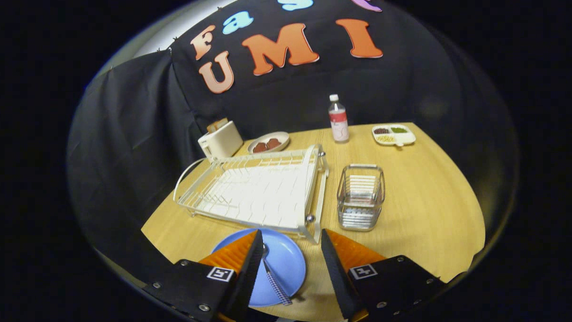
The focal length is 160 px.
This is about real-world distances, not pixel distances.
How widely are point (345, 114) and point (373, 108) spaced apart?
0.263 meters

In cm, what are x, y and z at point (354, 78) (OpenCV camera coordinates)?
(29.9, -42.5, 54.7)

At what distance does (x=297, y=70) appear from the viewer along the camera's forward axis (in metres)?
0.607

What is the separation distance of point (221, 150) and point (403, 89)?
0.888 m

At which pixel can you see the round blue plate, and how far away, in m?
[285, 260], 0.216 m

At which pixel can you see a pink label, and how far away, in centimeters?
(338,119), 47.6 centimeters

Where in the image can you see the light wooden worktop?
[422, 216]

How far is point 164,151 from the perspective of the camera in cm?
83.8

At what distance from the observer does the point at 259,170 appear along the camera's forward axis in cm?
51.6

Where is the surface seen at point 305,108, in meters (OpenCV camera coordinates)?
(0.094, -0.298, 0.721)

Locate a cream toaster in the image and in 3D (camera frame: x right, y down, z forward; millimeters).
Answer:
[219,141], at (-285, -101, 623)

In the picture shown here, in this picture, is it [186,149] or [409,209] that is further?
[186,149]

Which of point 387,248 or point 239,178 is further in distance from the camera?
point 239,178

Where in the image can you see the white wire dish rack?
(252, 189)

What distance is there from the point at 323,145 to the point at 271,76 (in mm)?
479

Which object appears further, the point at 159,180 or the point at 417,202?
the point at 159,180

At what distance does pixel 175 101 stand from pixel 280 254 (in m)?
1.233

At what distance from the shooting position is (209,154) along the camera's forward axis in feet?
2.078

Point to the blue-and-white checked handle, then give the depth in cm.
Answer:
(273,277), 18.7 cm

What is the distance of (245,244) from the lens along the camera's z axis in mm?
107

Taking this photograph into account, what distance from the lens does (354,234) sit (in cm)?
23.3

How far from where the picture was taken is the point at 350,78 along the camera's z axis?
0.556m

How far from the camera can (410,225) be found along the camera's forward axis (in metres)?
0.199
